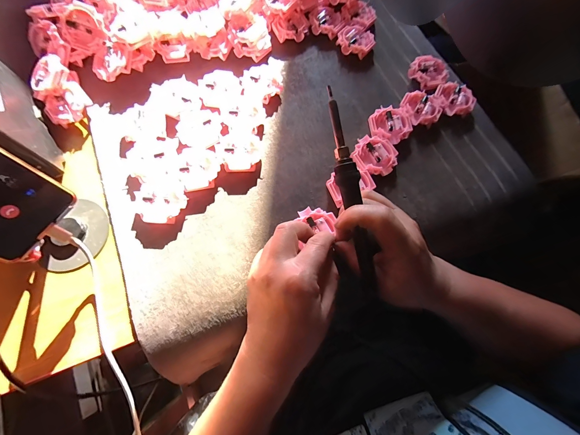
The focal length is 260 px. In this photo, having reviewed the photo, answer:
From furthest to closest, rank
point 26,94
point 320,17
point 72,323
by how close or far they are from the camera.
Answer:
1. point 320,17
2. point 26,94
3. point 72,323

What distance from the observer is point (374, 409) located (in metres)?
0.295

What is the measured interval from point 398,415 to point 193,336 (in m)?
0.234

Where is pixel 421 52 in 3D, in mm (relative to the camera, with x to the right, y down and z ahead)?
(201, -252, 399)

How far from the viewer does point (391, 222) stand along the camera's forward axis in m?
0.207

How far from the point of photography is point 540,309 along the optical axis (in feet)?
0.932

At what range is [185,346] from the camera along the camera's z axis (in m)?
0.266

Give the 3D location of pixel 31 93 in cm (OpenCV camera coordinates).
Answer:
(-32.2, -15.4, 32.5)

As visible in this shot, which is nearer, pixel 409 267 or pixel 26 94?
pixel 409 267

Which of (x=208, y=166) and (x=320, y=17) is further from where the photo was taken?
(x=320, y=17)

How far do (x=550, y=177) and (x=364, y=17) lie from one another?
2.144 feet

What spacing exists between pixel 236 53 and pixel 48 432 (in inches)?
27.34

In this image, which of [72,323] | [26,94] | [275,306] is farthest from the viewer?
[26,94]

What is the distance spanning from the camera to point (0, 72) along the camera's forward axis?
28.8 centimetres

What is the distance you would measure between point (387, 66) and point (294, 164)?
0.219 meters

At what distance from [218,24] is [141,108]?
163mm

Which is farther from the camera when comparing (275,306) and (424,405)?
(424,405)

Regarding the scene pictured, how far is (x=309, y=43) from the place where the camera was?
0.396 metres

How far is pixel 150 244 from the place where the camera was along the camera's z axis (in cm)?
28.6

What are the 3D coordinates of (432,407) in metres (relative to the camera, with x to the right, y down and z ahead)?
(0.153, 0.204, 0.280)

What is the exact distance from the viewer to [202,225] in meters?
0.295

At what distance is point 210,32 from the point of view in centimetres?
36.3

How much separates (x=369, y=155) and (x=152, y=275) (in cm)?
28.2
